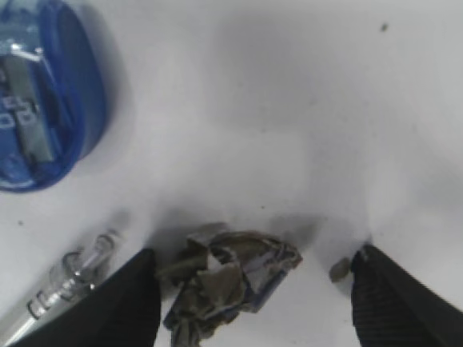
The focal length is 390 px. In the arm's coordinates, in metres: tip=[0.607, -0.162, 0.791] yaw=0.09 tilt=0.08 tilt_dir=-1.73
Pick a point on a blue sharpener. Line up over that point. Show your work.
Blue sharpener: pixel (40, 96)
Going straight down, the gripper lands at: (253, 259)
Gap right in the picture ≈ -0.043 m
Gap up in the picture ≈ 0.057 m
Picture right, in the arm's axes = (cos(yaw), sin(yaw)) = (cos(0.09), sin(0.09)) = (0.996, 0.090)
Picture up, in the arm's axes = (-sin(yaw), cos(yaw)) = (-0.090, 0.996)
Move = gap right × picture right + gap up × picture up = -0.043 × (0.996, 0.090) + 0.057 × (-0.090, 0.996) = (-0.048, 0.053) m
Goal = tip + move = (0.607, -0.162) + (-0.048, 0.053) = (0.559, -0.109) m
Distance to move = √((-0.048)² + 0.053²) = 0.072 m
Lined up to begin with (within 0.02 m)? 0.072 ≥ 0.02, so no
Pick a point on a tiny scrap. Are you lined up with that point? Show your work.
Tiny scrap: pixel (338, 269)
Going straight down, the gripper lands at: (253, 259)
Gap right in the picture ≈ 0.026 m
Gap up in the picture ≈ -0.002 m
Picture right, in the arm's axes = (cos(yaw), sin(yaw)) = (cos(0.09), sin(0.09)) = (0.996, 0.090)
Picture up, in the arm's axes = (-sin(yaw), cos(yaw)) = (-0.090, 0.996)
Move = gap right × picture right + gap up × picture up = 0.026 × (0.996, 0.090) + (-0.002) × (-0.090, 0.996) = (0.026, 0.000) m
Goal = tip + move = (0.607, -0.162) + (0.026, 0.000) = (0.633, -0.162) m
Distance to move = √(0.026² + 0.000²) = 0.026 m
Lined up (within 0.02 m)? 0.026 ≥ 0.02, so no
